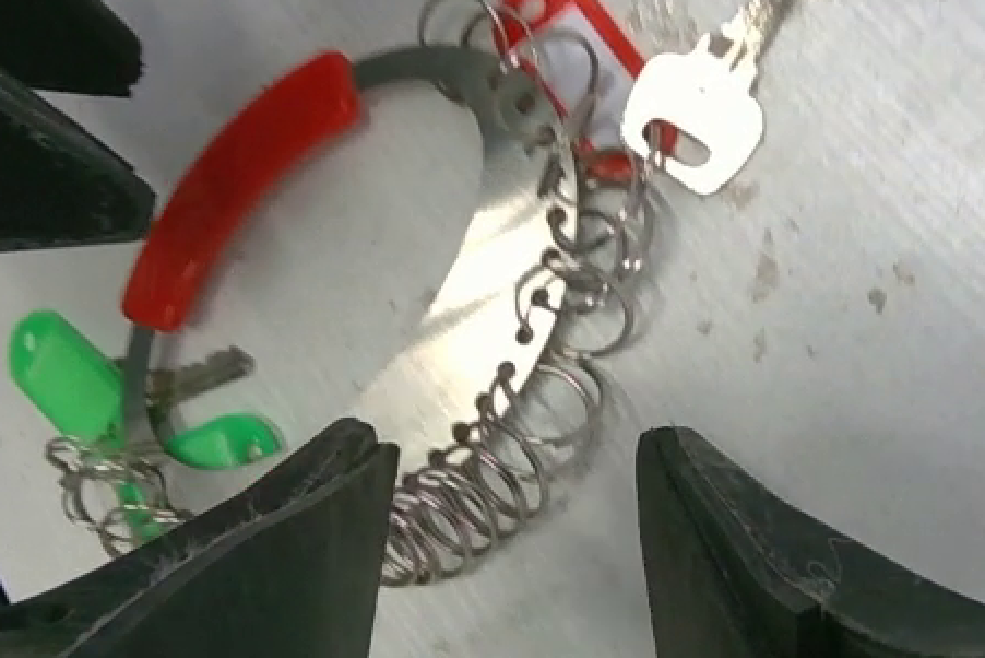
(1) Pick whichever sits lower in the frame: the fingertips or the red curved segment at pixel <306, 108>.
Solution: The fingertips
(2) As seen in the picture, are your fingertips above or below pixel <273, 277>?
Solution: Below
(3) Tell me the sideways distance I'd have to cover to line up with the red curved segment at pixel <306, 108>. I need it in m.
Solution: Left 0.05m
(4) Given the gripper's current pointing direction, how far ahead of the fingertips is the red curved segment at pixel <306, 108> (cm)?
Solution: Approximately 9cm
